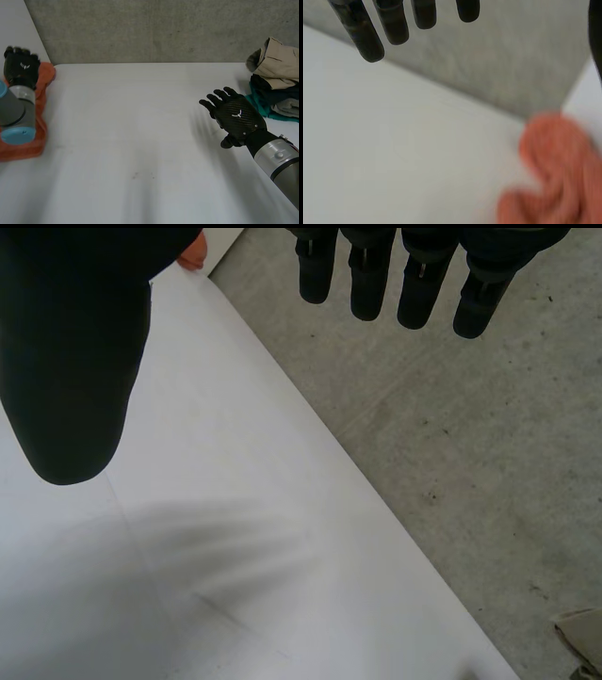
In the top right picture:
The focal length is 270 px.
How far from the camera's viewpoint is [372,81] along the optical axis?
1.742 ft

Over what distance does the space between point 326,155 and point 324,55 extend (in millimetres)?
219

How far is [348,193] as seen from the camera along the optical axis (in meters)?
0.40

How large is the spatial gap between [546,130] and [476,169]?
0.452ft

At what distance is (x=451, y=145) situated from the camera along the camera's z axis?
473 millimetres

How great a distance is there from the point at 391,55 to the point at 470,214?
1.192 feet

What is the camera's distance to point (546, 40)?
517 mm

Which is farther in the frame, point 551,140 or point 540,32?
point 540,32

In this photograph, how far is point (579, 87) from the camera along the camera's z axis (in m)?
0.51

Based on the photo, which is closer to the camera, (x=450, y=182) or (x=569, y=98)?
(x=450, y=182)

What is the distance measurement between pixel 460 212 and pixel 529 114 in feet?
0.89

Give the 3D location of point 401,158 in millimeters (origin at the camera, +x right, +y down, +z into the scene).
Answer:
(-83, 76, 444)

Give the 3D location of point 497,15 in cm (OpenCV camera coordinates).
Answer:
(8.9, -19.0, 51.7)

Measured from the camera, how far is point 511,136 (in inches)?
20.40

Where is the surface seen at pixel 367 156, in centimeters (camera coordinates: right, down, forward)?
(-13.6, 7.2, 44.0)

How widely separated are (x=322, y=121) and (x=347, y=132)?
0.04 m

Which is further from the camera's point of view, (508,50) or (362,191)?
(508,50)

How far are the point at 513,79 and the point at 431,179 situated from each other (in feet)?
0.89

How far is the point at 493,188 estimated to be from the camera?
44.6cm

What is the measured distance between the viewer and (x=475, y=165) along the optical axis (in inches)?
18.22

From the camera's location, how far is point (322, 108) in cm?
47.7
